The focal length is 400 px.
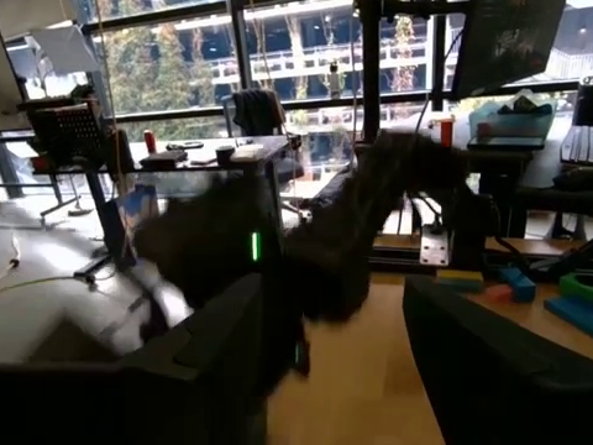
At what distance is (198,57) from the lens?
3485 mm

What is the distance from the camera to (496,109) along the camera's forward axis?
1.035 meters

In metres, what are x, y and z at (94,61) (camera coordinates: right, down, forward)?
(-1.766, -1.408, 3.437)

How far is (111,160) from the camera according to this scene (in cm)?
226.2

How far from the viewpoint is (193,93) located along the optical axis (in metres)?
3.595

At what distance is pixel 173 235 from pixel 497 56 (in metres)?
1.097

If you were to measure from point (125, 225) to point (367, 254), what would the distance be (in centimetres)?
283.8

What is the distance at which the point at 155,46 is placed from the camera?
351.3 cm

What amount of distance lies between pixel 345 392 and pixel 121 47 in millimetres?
3907

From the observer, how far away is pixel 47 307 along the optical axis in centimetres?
241.3

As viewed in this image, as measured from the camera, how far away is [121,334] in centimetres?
210.3

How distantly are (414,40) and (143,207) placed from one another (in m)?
2.456

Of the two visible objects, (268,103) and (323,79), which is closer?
(268,103)

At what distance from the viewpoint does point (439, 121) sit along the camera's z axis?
1201 millimetres

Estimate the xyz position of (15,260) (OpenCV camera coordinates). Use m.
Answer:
(-2.237, 0.300, 3.093)

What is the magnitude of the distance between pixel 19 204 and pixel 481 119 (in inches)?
184.68

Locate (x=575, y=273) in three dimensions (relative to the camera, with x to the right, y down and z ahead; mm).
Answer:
(464, 86, 671)

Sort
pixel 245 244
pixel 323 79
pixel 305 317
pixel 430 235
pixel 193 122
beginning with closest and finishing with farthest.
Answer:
pixel 245 244 → pixel 305 317 → pixel 430 235 → pixel 323 79 → pixel 193 122

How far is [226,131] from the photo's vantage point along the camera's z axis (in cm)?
352.4

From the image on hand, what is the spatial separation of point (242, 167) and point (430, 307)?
205.3cm

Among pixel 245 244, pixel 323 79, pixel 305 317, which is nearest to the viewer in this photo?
pixel 245 244

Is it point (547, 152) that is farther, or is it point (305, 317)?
point (547, 152)

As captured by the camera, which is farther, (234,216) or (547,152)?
(547,152)
